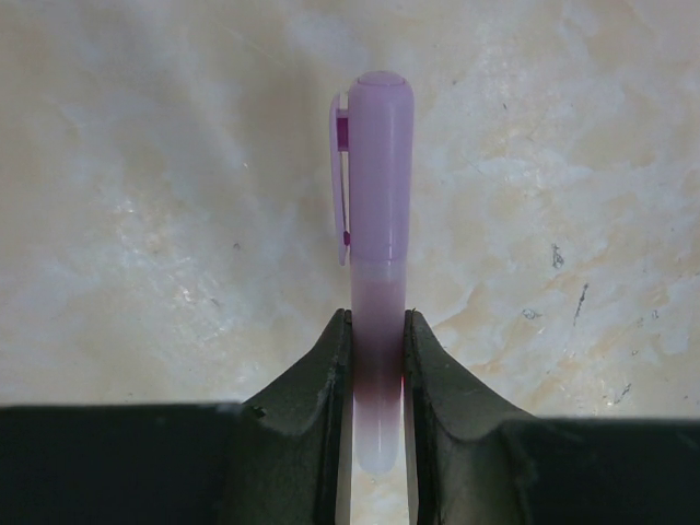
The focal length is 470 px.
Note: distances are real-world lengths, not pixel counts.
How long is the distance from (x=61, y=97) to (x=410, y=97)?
109mm

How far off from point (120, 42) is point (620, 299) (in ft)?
0.655

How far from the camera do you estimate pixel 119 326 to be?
0.173m

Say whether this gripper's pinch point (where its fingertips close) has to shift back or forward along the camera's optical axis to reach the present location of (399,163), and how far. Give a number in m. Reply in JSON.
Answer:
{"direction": "back", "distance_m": 0.047}

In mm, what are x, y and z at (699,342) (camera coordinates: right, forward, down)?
(156, 199, 36)

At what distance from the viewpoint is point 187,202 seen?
6.24 inches

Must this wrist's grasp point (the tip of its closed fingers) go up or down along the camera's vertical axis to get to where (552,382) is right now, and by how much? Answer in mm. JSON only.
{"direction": "down", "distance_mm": 33}

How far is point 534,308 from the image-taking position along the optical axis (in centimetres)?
18.5

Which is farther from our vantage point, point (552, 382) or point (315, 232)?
point (552, 382)

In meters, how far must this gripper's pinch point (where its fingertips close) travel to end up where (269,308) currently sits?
0.047

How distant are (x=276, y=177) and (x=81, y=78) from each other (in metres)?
0.062

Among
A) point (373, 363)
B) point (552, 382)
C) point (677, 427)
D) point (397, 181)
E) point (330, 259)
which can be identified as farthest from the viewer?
point (552, 382)

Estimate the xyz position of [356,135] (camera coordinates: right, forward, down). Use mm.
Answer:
(1, 99, -27)

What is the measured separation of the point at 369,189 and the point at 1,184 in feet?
0.400

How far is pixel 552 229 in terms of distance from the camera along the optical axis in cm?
17.3

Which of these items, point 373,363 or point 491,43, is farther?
point 491,43

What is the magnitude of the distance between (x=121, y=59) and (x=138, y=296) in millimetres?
77

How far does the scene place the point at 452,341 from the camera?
188mm

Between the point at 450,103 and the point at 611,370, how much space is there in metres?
0.138

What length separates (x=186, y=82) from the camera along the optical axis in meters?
0.145

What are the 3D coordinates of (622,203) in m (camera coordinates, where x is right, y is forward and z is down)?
(0.103, 0.171, -0.022)

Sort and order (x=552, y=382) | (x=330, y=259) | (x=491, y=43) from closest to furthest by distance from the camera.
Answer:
(x=491, y=43) < (x=330, y=259) < (x=552, y=382)

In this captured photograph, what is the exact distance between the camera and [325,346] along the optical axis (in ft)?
0.366

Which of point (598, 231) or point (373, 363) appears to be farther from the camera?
point (598, 231)

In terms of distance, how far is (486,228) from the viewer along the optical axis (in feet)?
0.558

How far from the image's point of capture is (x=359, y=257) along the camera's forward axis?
113 millimetres

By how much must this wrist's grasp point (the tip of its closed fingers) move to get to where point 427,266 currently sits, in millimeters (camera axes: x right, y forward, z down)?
(19, 25, -18)
